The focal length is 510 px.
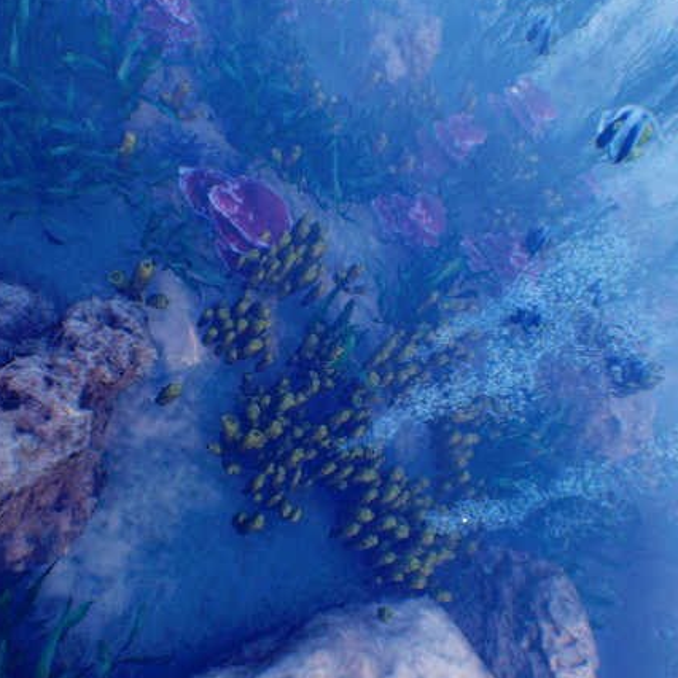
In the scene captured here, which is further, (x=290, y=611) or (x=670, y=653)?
(x=670, y=653)

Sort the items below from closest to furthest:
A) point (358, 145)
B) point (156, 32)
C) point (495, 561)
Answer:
point (495, 561) < point (156, 32) < point (358, 145)

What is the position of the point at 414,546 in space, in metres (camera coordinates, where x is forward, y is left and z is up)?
(5.85, -0.88, -2.45)

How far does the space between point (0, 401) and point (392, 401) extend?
4.96m

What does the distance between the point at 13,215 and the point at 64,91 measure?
2.24 m

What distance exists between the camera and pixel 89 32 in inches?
272

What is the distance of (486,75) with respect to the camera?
12328 mm

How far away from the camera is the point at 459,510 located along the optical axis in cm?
698

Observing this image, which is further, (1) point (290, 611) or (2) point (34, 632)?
(1) point (290, 611)

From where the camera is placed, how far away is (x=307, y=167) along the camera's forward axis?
826 cm

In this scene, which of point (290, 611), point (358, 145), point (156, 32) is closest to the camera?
point (290, 611)

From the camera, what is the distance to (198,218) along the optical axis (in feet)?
22.9

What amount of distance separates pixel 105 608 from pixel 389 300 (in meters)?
6.03

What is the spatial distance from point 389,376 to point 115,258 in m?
3.86

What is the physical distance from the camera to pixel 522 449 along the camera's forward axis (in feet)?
26.7

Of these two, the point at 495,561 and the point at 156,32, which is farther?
the point at 156,32

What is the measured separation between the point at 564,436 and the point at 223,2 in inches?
386

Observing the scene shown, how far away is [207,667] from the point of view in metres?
4.19

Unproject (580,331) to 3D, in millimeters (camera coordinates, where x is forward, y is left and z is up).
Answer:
(9351, -4326, 93)

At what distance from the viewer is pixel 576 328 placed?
9616 mm

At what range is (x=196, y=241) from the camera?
6.84m

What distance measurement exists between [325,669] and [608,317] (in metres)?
9.01

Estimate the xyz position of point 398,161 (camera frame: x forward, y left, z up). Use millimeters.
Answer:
(10429, -1170, 3482)
